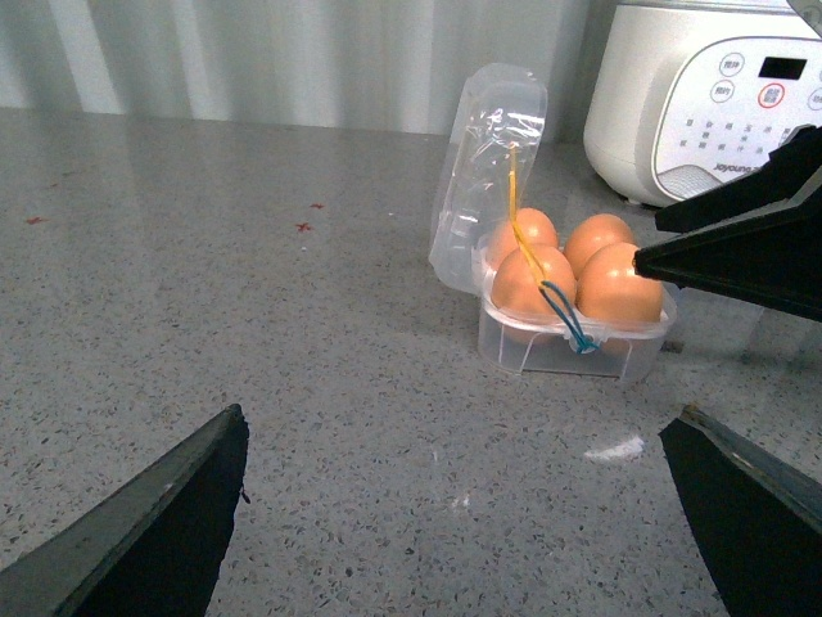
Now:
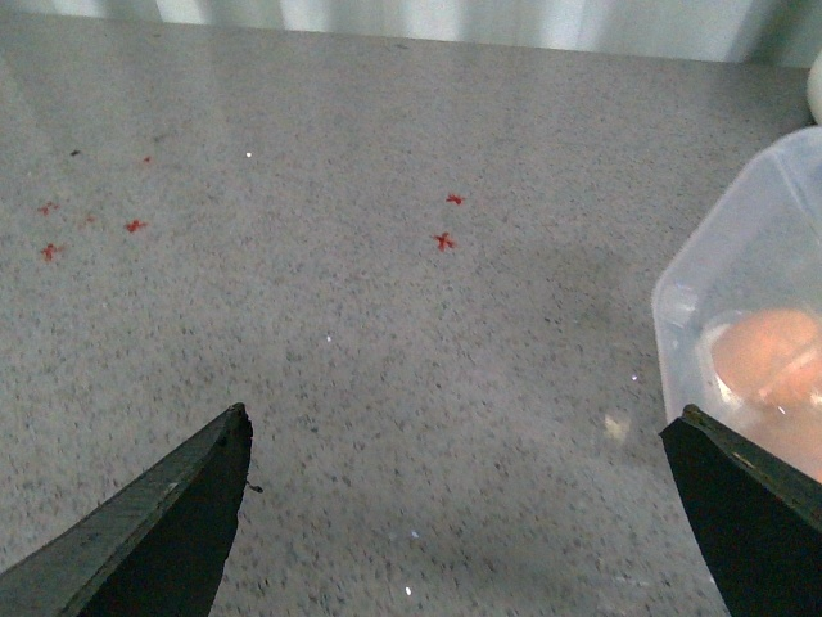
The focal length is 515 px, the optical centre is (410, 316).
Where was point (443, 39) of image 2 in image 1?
[325, 125]
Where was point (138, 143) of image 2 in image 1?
[47, 176]
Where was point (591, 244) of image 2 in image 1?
[421, 228]
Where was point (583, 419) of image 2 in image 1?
[397, 312]
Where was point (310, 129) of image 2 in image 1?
[203, 170]
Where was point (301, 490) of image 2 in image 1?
[156, 355]
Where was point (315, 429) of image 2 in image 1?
[175, 324]
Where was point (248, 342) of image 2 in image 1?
[126, 280]
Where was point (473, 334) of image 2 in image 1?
[317, 273]
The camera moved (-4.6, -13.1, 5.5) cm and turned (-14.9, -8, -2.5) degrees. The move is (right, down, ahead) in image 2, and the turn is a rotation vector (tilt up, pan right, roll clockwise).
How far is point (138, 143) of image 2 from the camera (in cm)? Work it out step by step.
In image 1: (47, 176)
Lens distortion: small
With the camera's turn undone = (47, 176) rotated by (14.9, 8, 2.5) degrees = (122, 22)
Disparity in y = 22 - 143 = -121 px
Pixels from centre = 22 - 316 = -294 px
Depth = (focal length * move down - pixels from centre * move ahead) / disparity = (515 * (-13.1) - (-294) * 5.5) / (-121) = (-6746.5 - (-1617)) / (-121) = -5129.5 / (-121) = 42.4 cm
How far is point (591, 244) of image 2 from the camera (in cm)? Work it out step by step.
In image 1: (421, 228)
Lens distortion: small
With the camera's turn undone = (421, 228) rotated by (14.9, 8, 2.5) degrees = (505, 80)
Disparity in y = 80 - 244 = -164 px
Pixels from centre = 80 - 316 = -236 px
Depth = (focal length * move down - pixels from centre * move ahead) / disparity = (515 * (-13.1) - (-236) * 5.5) / (-164) = (-6746.5 - (-1298)) / (-164) = -5448.5 / (-164) = 33.2 cm
